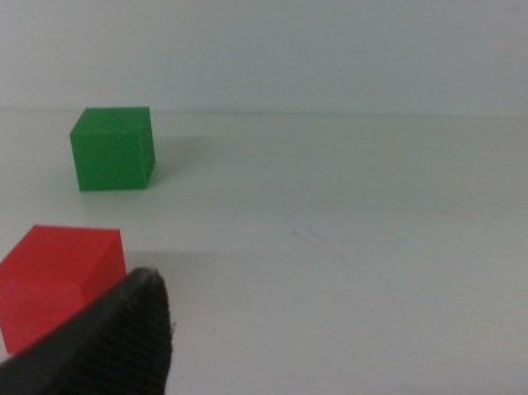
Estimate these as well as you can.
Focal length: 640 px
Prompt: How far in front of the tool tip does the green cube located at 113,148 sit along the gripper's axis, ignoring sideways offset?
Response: 362 millimetres.

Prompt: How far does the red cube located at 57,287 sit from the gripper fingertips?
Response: 263 millimetres.

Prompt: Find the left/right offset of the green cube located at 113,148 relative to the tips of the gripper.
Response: Left: 178 millimetres.

